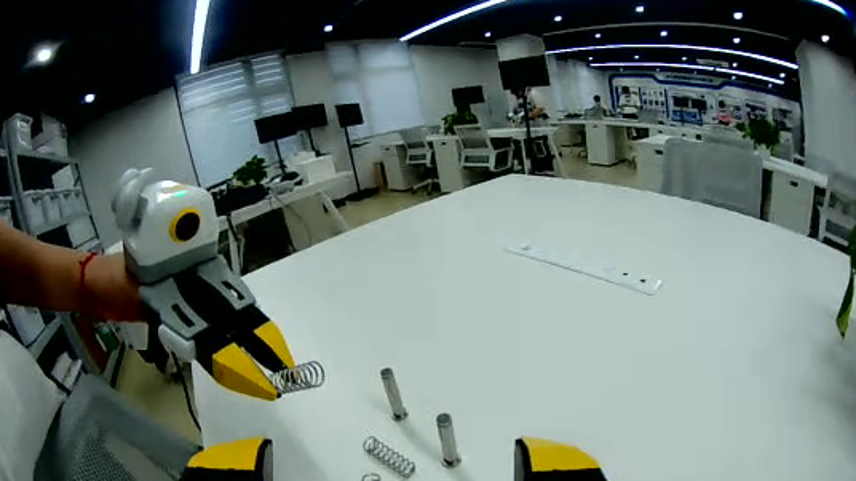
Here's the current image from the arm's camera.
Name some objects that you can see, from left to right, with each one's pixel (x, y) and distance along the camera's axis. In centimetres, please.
1. green potted plant: [253, 171], 286.1 cm
2. black monitor: [278, 127], 399.9 cm
3. black monitor: [310, 115], 422.5 cm
4. white office desk: [310, 216], 287.8 cm
5. black monitor: [348, 114], 450.7 cm
6. metal pin: [398, 411], 30.9 cm
7. metal pin: [451, 456], 24.8 cm
8. black monitor: [463, 98], 512.1 cm
9. green potted plant: [463, 117], 385.1 cm
10. black monitor: [518, 75], 292.6 cm
11. white plastic strip: [649, 285], 39.9 cm

